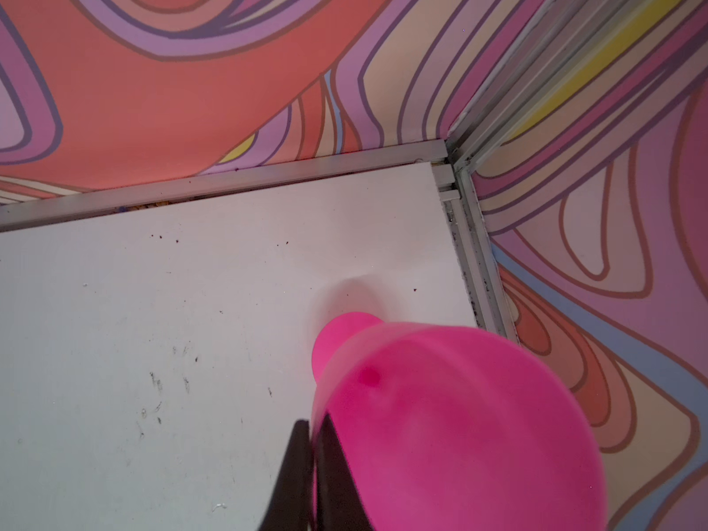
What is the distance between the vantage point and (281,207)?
0.292 m

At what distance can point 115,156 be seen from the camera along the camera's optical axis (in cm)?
24.4

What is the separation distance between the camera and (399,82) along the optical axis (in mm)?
263

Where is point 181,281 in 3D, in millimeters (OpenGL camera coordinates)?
(-163, -14, -259)

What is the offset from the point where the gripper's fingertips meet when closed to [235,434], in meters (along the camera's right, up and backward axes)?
(-0.087, -0.086, -0.151)

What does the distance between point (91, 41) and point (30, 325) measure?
9.17 inches

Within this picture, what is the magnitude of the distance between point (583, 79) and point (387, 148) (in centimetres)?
16.2

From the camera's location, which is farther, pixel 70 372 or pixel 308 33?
pixel 70 372

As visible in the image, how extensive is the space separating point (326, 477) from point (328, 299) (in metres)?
0.217

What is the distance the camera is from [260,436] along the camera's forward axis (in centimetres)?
24.8

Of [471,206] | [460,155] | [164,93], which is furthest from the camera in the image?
[471,206]

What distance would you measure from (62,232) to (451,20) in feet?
1.220

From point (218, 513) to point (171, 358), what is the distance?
0.126m

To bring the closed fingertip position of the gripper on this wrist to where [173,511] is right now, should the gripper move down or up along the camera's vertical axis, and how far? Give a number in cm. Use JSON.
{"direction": "down", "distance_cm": 13.9}

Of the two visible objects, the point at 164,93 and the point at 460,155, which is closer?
the point at 164,93

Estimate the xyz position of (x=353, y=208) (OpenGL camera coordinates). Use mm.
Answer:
(-3, 54, -306)

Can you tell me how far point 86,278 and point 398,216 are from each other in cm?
30.7

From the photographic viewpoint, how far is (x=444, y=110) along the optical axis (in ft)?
1.045

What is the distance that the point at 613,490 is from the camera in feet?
0.923

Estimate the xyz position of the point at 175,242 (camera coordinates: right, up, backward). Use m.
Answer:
(-0.174, 0.021, -0.265)

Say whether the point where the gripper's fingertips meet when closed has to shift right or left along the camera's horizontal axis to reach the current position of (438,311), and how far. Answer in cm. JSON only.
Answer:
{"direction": "right", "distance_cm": 9.4}

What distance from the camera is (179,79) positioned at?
0.199 m

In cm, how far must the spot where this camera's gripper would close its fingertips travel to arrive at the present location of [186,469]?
21.7

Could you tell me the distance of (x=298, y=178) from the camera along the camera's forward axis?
0.313m

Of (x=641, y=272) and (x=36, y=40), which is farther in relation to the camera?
(x=641, y=272)

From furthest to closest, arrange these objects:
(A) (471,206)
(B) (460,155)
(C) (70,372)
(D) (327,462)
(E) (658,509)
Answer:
(A) (471,206), (B) (460,155), (E) (658,509), (C) (70,372), (D) (327,462)

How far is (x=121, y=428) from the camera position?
227 mm
